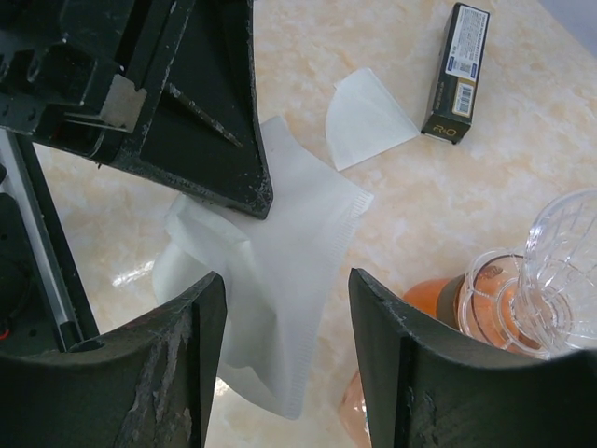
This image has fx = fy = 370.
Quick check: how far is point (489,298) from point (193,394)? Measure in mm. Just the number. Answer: 200
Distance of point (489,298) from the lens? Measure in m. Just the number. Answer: 0.230
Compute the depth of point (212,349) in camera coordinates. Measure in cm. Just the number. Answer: 11.8
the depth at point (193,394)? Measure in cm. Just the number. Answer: 9.8
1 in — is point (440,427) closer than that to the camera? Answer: no
